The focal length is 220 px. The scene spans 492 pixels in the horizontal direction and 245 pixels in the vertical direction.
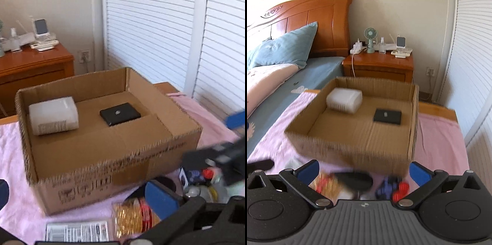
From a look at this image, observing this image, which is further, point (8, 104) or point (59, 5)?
point (59, 5)

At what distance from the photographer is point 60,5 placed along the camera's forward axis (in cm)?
110.5

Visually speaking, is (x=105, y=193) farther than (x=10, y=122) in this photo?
No

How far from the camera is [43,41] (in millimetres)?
993

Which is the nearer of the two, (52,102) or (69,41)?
(52,102)

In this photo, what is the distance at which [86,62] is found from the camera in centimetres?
139.6

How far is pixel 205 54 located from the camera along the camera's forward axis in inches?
25.60

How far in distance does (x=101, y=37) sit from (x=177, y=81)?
2.245 ft

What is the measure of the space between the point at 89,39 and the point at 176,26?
71.3cm

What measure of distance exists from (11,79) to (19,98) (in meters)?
0.543

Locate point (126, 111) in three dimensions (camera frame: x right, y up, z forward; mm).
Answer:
(8, 22, 425)

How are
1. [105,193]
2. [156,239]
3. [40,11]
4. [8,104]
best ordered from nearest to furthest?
[156,239] < [105,193] < [8,104] < [40,11]

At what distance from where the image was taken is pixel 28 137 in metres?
0.352

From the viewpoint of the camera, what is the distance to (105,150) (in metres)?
0.347

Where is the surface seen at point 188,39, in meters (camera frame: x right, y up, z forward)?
(0.252, 0.299, 0.735)

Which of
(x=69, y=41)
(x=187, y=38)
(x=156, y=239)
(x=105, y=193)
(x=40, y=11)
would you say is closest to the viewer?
(x=156, y=239)

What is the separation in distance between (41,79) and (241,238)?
37.32 inches

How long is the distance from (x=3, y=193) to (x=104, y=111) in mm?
317

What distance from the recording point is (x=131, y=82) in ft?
1.598

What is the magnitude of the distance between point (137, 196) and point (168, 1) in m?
0.749

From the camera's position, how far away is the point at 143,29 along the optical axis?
954 millimetres

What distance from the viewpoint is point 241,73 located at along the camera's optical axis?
551mm

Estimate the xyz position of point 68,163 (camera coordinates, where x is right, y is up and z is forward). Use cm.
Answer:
(-8.1, -6.3, 32.2)
